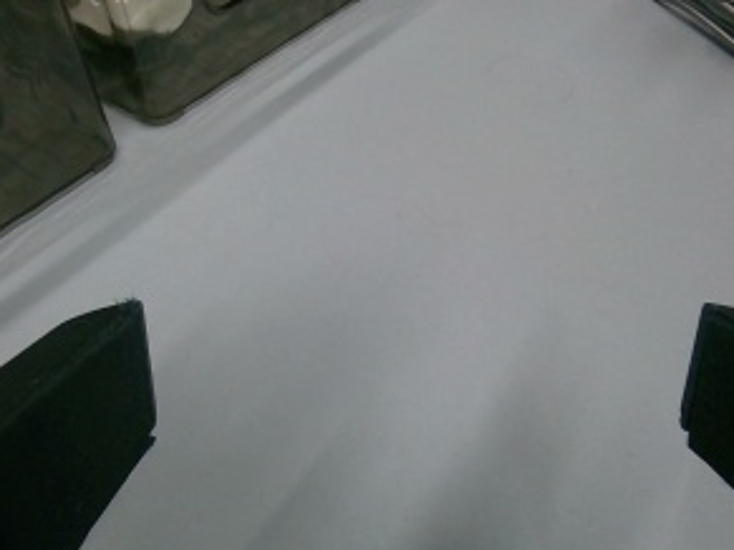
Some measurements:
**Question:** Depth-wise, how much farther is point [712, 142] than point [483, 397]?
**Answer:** 7.8 centimetres

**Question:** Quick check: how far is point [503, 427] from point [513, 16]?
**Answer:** 23.1 centimetres

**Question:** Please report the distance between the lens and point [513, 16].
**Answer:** 28.8 centimetres

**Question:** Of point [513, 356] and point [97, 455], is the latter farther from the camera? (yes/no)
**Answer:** No

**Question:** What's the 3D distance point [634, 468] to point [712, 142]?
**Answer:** 15.7 centimetres

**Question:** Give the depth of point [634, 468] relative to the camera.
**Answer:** 14.0 centimetres

